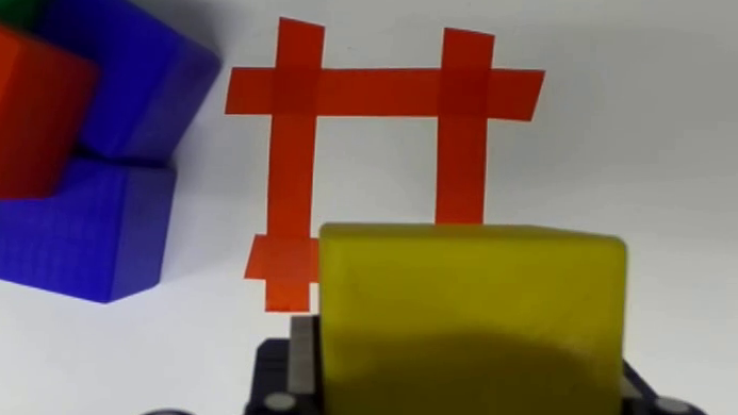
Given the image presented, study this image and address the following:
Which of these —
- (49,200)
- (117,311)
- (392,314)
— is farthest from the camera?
(117,311)

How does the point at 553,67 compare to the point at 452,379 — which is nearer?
the point at 452,379

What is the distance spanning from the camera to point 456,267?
0.422 ft

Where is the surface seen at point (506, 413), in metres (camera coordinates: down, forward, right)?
(0.037, 0.130, 0.024)

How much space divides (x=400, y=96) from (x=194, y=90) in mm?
79

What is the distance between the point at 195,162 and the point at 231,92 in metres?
0.032

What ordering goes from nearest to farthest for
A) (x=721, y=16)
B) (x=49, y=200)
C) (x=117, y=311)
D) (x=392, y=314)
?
(x=392, y=314) → (x=49, y=200) → (x=721, y=16) → (x=117, y=311)

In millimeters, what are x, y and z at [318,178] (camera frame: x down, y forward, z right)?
(-11, 289, -20)

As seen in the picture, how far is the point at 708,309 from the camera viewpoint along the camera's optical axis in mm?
276

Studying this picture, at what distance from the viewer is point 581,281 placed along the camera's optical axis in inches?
5.13

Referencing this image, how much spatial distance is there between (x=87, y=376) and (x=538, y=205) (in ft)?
0.656

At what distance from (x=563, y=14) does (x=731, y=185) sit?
0.278 ft

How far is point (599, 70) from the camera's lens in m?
0.278

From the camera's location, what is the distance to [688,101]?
0.903 feet

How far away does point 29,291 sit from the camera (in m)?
0.305

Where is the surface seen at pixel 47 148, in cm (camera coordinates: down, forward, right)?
(-1.9, 23.1, -10.5)

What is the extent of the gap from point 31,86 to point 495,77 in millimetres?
163

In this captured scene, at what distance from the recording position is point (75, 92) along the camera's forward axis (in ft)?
0.768

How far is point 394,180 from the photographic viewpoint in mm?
286

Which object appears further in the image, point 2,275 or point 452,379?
point 2,275

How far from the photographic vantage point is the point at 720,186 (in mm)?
274

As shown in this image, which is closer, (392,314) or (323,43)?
(392,314)

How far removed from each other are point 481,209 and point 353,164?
5.2cm
